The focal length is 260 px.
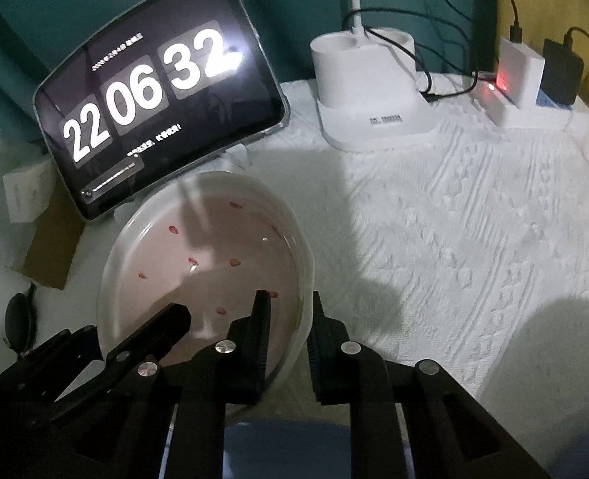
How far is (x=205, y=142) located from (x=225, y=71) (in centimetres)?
6.6

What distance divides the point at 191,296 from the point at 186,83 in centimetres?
17.4

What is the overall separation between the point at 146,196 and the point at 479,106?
1.162 feet

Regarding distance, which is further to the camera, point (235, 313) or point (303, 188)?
point (303, 188)

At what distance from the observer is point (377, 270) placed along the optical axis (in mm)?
146

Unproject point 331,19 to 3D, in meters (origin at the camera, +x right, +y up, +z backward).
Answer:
(0.038, 0.207, -0.175)

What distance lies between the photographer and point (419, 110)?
0.187 metres

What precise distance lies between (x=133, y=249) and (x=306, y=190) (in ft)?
0.410

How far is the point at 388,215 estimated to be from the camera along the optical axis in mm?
160

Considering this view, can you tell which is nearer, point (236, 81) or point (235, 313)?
point (235, 313)

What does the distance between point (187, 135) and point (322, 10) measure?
0.177m

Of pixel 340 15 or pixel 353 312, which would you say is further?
pixel 340 15

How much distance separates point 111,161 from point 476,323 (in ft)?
1.044

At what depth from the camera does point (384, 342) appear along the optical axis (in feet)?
0.413

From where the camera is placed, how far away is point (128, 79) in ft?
0.533

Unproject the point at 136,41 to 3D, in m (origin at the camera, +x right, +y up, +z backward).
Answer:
(-0.141, 0.177, -0.145)

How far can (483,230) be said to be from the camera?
0.137 m

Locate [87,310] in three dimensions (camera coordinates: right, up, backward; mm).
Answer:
(-201, -73, -184)

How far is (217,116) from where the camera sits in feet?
0.645

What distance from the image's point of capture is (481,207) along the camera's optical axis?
143mm

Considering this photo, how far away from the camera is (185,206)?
13.4 centimetres
